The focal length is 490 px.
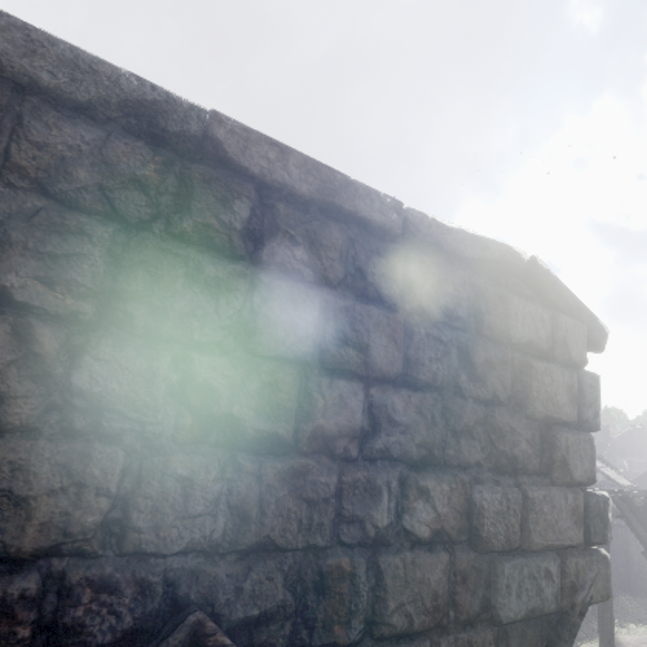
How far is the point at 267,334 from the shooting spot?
236cm

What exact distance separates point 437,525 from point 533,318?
1636 millimetres

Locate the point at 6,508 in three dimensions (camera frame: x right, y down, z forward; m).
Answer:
(-1.04, 0.60, 1.77)

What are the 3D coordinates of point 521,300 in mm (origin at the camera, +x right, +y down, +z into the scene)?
(1440, -175, 3469)

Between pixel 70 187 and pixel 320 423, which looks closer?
pixel 70 187

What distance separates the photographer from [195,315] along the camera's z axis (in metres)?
2.19

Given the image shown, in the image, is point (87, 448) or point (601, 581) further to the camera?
point (601, 581)

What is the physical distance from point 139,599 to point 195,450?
21.5 inches

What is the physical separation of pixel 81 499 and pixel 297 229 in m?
1.47

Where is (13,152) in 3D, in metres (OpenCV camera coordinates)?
(-1.14, -0.64, 1.89)

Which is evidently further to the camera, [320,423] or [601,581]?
[601,581]

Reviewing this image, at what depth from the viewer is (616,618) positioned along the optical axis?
25.8 m

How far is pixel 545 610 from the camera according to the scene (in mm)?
3145

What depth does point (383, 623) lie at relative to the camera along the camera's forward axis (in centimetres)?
253

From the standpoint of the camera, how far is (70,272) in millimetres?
1947

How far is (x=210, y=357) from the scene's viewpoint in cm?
220

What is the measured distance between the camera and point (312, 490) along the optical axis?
2400mm

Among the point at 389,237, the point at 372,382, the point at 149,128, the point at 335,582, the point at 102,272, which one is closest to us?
the point at 102,272

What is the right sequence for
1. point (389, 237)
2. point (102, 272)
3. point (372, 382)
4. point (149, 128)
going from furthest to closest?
point (389, 237) → point (372, 382) → point (149, 128) → point (102, 272)

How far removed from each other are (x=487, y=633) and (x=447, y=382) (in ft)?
4.75

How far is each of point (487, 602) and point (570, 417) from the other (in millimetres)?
1441

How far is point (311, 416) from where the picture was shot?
2.44m

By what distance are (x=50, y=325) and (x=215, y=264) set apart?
0.68 metres
